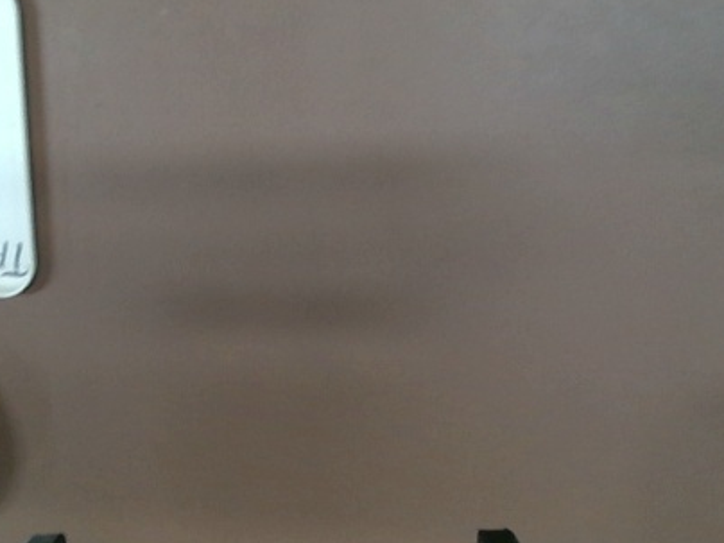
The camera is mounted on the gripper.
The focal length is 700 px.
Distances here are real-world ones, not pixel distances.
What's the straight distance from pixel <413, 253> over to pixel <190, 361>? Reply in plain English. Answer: Best guess: 21.1 centimetres.
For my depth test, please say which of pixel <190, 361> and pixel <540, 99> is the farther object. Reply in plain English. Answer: Looks like pixel <190, 361>.
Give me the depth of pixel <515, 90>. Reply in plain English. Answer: Its depth is about 48.8 centimetres.
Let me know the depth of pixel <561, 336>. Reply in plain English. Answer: 52.6 centimetres from the camera.
